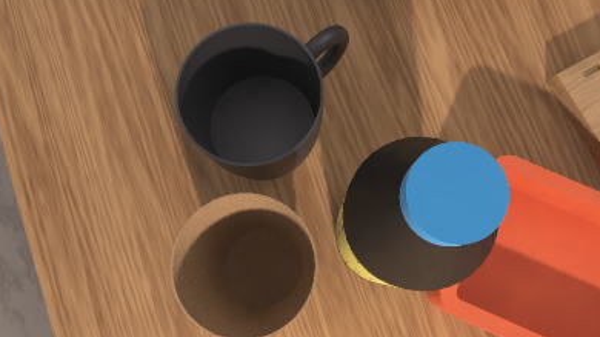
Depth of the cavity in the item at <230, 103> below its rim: 7 cm
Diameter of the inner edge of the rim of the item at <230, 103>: 7 cm
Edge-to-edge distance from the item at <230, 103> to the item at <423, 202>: 3 cm
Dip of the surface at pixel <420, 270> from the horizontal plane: 66 deg
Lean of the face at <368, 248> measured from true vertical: 24 deg
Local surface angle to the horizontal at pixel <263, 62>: 85 deg
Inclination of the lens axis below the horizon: 80 deg
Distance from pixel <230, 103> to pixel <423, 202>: 22 cm
